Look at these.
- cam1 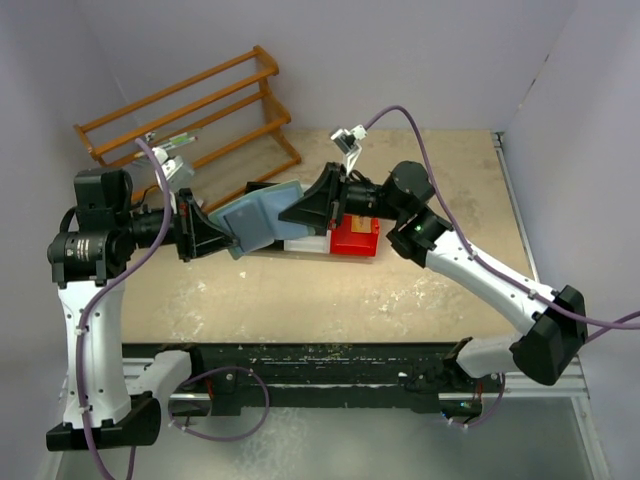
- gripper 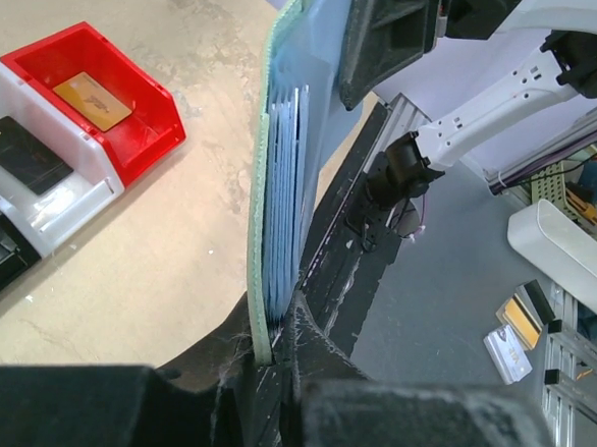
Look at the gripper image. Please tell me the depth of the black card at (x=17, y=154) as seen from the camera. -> Depth: 467 millimetres.
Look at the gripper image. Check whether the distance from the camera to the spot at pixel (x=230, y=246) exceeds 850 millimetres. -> no
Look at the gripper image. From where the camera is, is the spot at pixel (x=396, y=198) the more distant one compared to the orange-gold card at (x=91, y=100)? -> yes
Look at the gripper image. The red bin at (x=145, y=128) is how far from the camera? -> Around 562 millimetres.
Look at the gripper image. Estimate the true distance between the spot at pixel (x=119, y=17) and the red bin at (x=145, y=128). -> 210 millimetres or so.
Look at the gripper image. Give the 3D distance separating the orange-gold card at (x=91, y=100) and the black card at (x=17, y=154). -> roughly 123 millimetres
